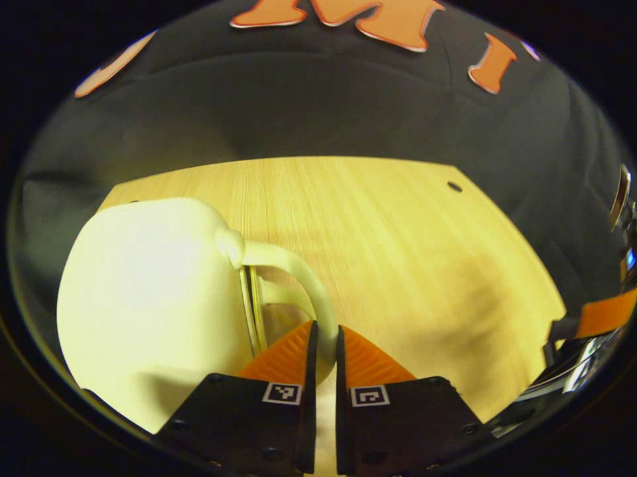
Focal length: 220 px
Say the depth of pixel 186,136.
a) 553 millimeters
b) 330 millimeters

b)

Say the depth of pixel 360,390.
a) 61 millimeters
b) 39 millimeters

a)

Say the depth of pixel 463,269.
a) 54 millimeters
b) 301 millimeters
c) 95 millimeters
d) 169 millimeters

b)

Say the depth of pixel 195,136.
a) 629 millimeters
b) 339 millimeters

b)

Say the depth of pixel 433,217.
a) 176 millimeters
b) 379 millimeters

b)

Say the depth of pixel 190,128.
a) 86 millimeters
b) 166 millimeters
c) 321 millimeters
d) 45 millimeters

c)

